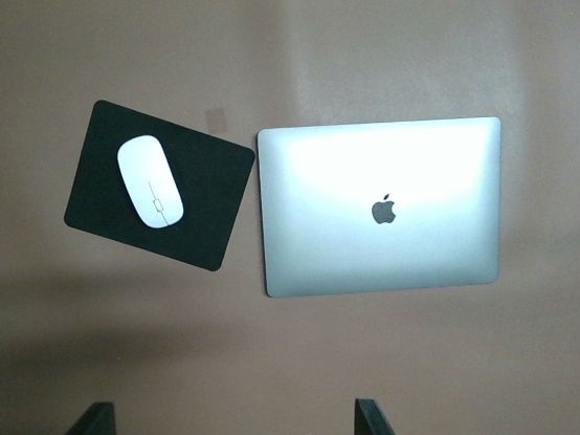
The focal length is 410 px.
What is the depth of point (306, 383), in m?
0.551
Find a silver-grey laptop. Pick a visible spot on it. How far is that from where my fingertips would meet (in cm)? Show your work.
Where the fingertips would meet: pixel (237, 409), depth ≈ 16.4 cm
Silver-grey laptop: pixel (375, 207), depth ≈ 51.1 cm
Forward = object depth - fingertip depth = 51.1 - 16.4 = 34.7 cm
Right of the fingertips ≈ 15.2 cm
Down from the fingertips ≈ -12.4 cm
Distance = √(forward² + right² + down²) = √(34.7² + 15.2² + (-12.4)²) = 39.9 cm
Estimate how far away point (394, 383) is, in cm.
55.4
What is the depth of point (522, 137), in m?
0.508
